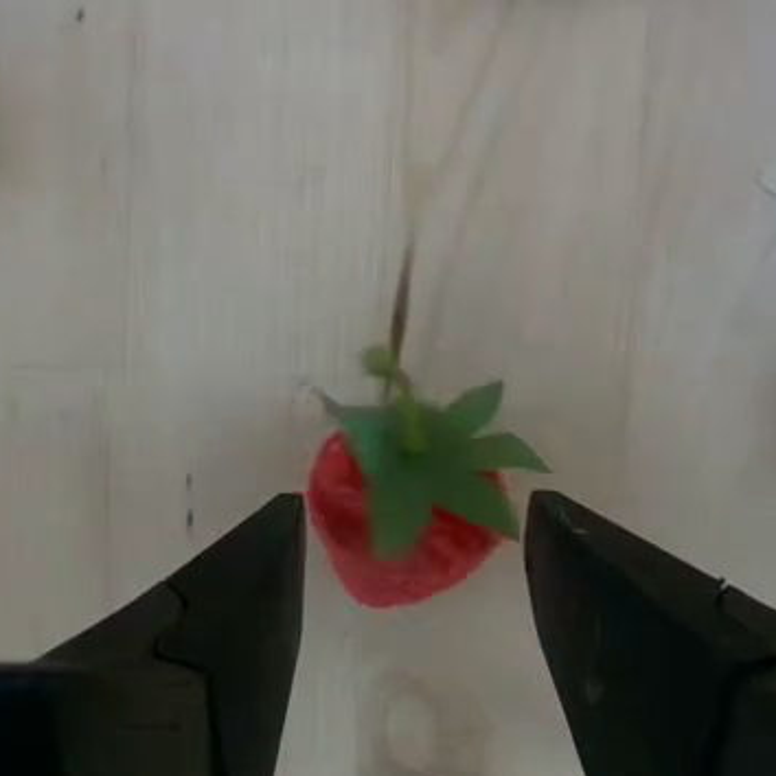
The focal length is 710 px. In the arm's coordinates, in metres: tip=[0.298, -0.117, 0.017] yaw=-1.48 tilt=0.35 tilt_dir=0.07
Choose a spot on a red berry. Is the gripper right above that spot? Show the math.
Red berry: pixel (382, 582)
Where the gripper would land: (398, 525)
Gap right in the picture ~ -0.003 m
Gap up in the picture ~ -0.007 m
Picture right, in the arm's axes = (cos(yaw), sin(yaw)) = (cos(-1.48), sin(-1.48)) = (0.091, -0.996)
Picture up, in the arm's axes = (-sin(yaw), cos(yaw)) = (0.996, 0.091)
Move = gap right * picture right + gap up * picture up = -0.003 * (0.091, -0.996) + (-0.007) * (0.996, 0.091) = (-0.007, 0.002) m
Target = tip + move = (0.298, -0.117) + (-0.007, 0.002) = (0.291, -0.115) m
Length of the move = sqrt((-0.007)**2 + 0.002**2) = 0.007 m
Lined up (within 0.02 m)? 0.007 < 0.02, so yes
